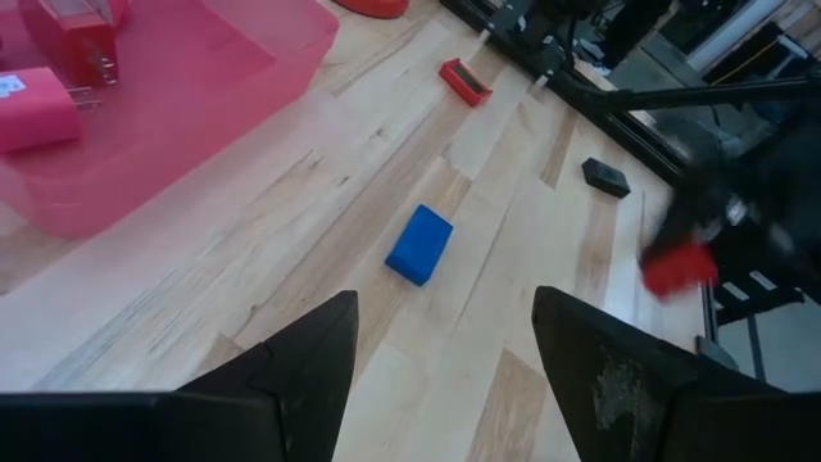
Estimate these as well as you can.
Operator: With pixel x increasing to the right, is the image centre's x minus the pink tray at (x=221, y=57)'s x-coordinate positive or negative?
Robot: positive
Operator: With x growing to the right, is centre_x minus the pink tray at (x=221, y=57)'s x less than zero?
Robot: no
